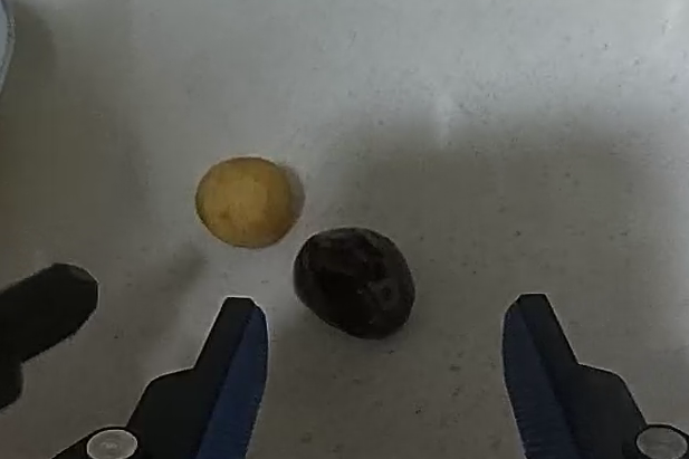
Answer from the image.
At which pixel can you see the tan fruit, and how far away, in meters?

(248,203), 0.179 m

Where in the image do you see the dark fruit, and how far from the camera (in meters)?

(354,284), 0.157 m

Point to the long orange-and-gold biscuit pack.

I don't see any long orange-and-gold biscuit pack in this image.

